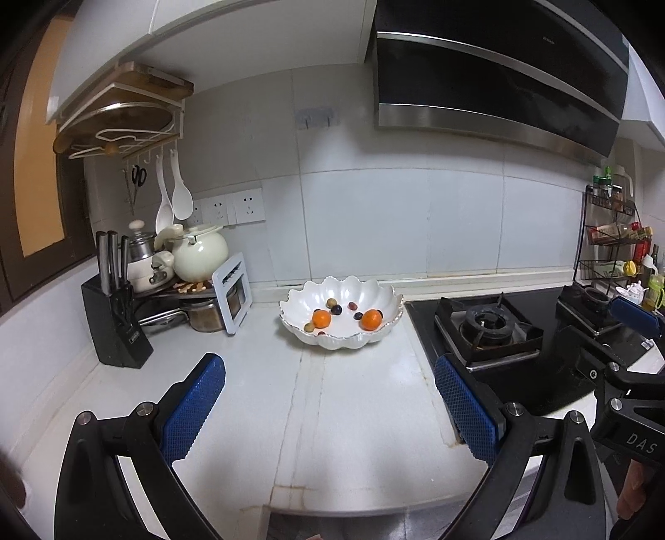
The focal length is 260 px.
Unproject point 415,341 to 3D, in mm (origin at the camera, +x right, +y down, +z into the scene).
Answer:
(188, 132, 527)

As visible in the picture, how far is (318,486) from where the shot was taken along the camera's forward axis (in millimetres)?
250

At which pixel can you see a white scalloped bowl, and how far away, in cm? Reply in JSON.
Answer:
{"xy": [386, 290], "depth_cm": 63.8}

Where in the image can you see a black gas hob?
[486,327]

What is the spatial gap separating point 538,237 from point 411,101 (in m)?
0.620

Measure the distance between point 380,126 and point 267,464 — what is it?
0.741 meters

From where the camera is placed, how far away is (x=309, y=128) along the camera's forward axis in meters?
0.571

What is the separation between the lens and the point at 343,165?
60.8 cm

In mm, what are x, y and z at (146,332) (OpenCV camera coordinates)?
(-551, 156, 616)

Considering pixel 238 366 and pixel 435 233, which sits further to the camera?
pixel 435 233

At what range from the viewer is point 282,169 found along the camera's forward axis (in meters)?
0.617

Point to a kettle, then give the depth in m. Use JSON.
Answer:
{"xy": [199, 253], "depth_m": 0.554}

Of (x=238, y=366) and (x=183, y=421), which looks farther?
(x=238, y=366)

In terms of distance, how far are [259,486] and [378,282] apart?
0.547 metres

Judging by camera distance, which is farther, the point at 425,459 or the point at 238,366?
the point at 238,366

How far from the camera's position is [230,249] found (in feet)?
2.333

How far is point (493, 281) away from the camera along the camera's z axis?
2.280ft

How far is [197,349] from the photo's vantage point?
544 millimetres

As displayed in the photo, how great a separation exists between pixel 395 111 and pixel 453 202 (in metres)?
0.306

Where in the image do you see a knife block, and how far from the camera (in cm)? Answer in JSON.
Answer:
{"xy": [114, 327], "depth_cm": 41.1}

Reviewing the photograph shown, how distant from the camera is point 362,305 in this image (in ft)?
2.194
